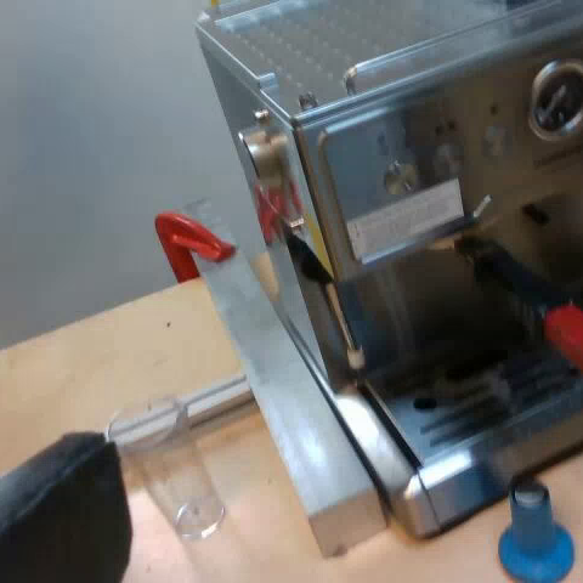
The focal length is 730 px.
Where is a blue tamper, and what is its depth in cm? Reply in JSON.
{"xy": [537, 549], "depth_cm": 48.4}
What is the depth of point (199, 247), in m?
0.83
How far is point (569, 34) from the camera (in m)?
0.40
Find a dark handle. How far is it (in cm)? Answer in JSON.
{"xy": [526, 292], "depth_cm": 42.8}
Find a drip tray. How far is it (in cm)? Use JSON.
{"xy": [484, 400], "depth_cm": 56.1}
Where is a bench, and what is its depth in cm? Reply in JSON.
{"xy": [106, 364], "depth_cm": 79.2}
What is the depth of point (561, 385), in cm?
55.8
